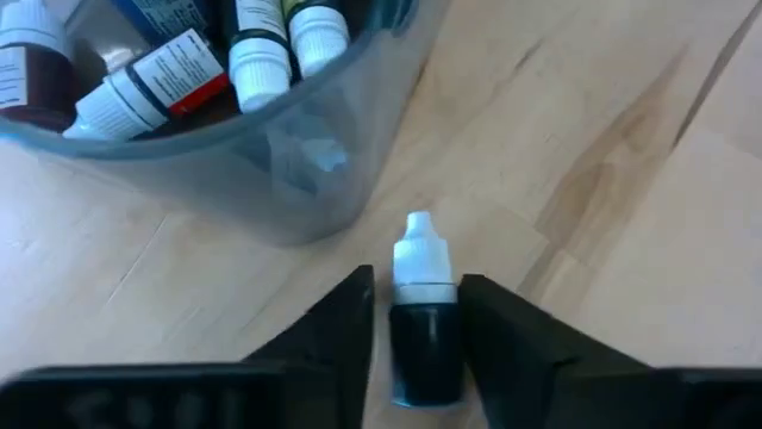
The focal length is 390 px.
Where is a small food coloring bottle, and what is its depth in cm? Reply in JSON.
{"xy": [424, 322], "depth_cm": 9.6}
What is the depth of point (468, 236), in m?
0.12
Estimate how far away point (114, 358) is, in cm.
11.0
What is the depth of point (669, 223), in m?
0.13
